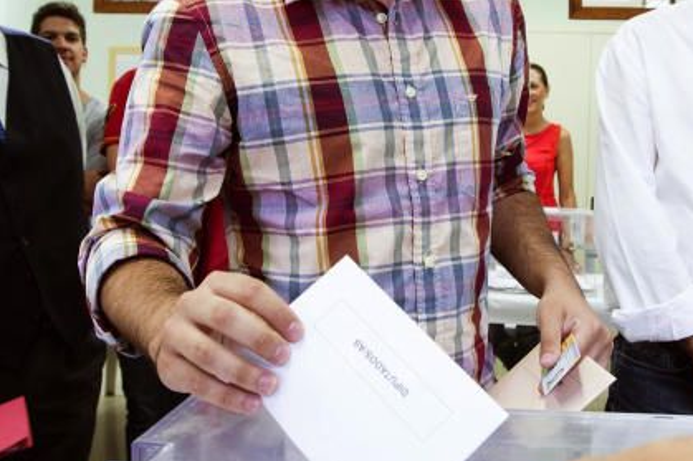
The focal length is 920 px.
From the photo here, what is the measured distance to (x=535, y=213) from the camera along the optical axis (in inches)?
55.9

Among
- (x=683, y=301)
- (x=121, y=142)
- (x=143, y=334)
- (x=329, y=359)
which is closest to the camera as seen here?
(x=329, y=359)

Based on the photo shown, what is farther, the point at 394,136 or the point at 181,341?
the point at 394,136

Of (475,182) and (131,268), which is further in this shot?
(475,182)

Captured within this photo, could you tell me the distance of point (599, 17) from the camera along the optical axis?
20.3 feet

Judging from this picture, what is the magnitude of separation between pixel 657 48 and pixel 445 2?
713mm

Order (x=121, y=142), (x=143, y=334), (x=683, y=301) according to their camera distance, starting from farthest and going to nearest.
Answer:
(x=683, y=301) → (x=121, y=142) → (x=143, y=334)

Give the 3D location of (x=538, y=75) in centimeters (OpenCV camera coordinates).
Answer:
(100, -82, 487)

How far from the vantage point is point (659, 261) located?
1.71 meters

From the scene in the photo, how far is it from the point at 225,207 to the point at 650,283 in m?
0.88

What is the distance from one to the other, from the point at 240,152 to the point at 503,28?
44cm

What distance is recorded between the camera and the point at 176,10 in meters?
1.13

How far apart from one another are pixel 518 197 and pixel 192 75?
0.57 metres

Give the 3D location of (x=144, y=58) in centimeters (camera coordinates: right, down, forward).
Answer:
(-25, -22, 113)

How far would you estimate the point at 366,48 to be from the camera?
46.9 inches

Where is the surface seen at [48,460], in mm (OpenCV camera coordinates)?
(-658, 504, 2031)

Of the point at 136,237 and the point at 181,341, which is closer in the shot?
the point at 181,341

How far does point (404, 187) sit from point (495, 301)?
75.5 inches

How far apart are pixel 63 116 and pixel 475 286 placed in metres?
1.22

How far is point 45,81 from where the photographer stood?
2.08 meters

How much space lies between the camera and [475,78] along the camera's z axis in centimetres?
126

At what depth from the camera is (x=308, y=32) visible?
46.0 inches

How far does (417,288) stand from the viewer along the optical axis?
3.90 ft
